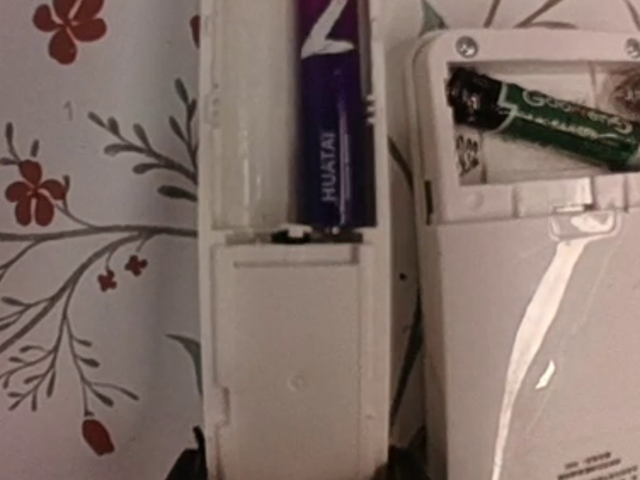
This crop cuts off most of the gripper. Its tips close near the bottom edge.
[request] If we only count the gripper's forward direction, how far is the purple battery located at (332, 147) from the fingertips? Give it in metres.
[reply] 0.017 metres
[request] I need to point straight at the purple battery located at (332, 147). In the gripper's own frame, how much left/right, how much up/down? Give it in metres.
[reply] right by 0.005 metres; up by 0.055 metres
